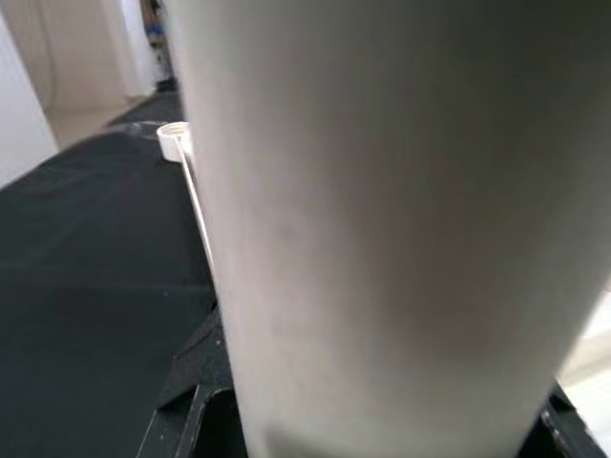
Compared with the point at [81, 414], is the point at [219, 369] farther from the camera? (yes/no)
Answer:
No.
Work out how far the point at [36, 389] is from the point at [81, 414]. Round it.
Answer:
Roughly 3 centimeters.
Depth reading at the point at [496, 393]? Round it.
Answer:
Roughly 6 centimeters.
